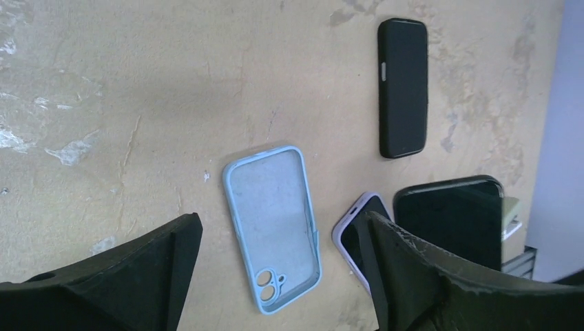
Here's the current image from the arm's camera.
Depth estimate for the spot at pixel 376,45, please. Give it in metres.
It's 0.314 m away.
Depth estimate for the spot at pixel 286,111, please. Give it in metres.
It's 0.266 m away.
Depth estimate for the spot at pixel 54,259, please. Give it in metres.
It's 0.188 m away.
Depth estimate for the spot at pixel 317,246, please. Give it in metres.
It's 0.298 m away.
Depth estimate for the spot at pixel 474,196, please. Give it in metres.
It's 0.197 m away.
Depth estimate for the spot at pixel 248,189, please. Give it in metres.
It's 0.254 m away.
